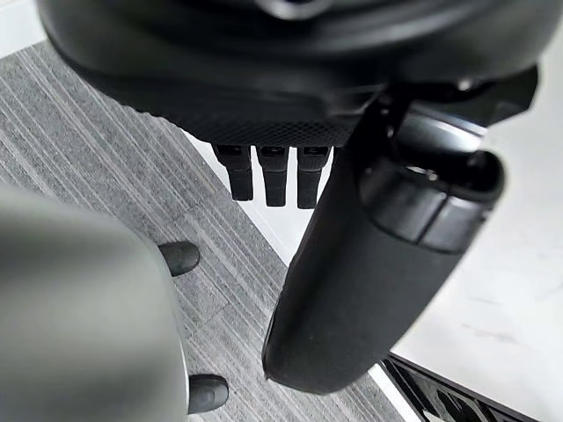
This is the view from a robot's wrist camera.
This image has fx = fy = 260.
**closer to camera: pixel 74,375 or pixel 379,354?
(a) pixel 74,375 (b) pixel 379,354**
b

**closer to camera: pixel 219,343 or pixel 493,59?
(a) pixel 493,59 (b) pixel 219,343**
a

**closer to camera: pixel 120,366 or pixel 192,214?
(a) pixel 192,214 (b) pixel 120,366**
b

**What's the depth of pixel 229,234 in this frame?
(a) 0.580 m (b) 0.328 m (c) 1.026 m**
a

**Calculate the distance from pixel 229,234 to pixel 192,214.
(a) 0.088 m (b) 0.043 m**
a

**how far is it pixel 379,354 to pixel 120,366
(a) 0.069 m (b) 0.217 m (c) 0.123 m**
c

